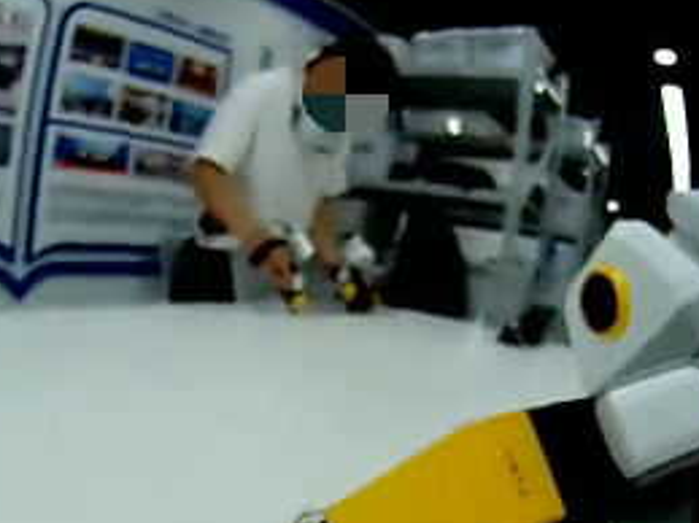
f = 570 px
[request] Verify: the surface at (244, 63) has smaller depth from the camera than the surface at (4, 4).
[reply] No.
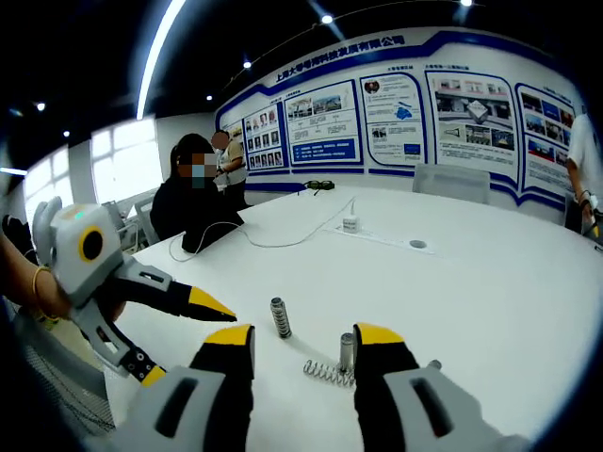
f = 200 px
[request] Verify: the loose spring located at (327, 373) has smaller depth from the camera than the surface at (339, 391).
[reply] No.
